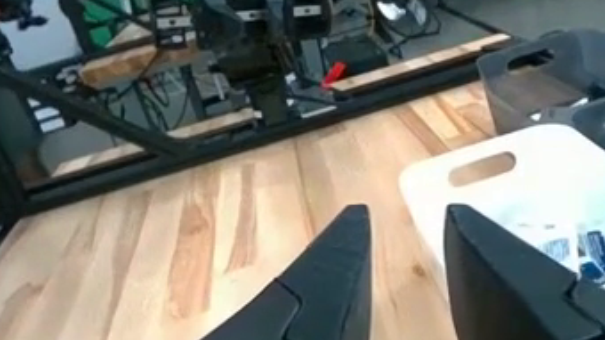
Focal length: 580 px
Prompt: Tell me how far into the scene the spot at [43, 310] sits, measured from the camera. I need it in cm. No need to be exact. Leave out the unit.
Response: 58

Prompt: What is the distance between the camera and the spot at [298, 317] (cm)? No need to be exact. Leave out the unit.
Response: 7

Prompt: Depth check: which is nearer the camera, the spot at [145, 56] or the spot at [226, 257]?
Response: spot at [226, 257]

